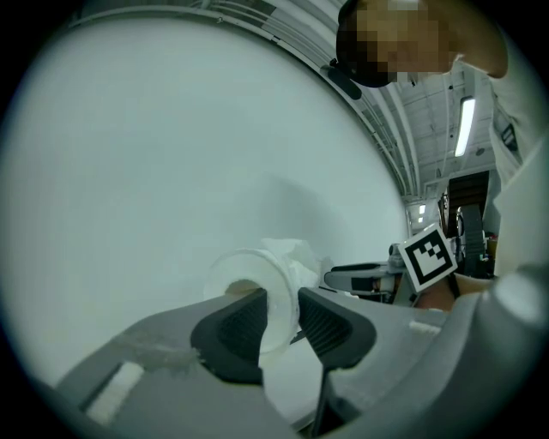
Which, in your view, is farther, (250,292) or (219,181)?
(219,181)

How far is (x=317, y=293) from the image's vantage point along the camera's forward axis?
0.088 m

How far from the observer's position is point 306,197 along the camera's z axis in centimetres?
37.3

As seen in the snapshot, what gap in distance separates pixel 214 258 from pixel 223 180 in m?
0.149

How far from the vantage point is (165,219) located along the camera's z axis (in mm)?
173

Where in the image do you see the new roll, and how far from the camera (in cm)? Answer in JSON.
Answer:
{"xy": [257, 274], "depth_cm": 10.1}

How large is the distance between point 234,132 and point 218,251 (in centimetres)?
26.6

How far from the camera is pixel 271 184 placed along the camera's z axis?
0.999ft

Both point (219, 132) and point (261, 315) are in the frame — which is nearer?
point (261, 315)

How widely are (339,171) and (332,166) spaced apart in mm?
58

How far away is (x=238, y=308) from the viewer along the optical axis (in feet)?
0.222

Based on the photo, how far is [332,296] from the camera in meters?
0.080

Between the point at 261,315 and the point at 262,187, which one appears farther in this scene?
the point at 262,187

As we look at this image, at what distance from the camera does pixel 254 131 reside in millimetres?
292

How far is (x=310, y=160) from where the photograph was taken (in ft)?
1.348

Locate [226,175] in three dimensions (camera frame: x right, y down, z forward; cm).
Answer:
(-9.8, -9.2, 24.3)

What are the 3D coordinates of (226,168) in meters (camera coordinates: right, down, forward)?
(-0.099, -0.108, 0.244)

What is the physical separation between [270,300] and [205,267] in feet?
0.518

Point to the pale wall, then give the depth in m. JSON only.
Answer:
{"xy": [171, 154], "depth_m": 0.183}
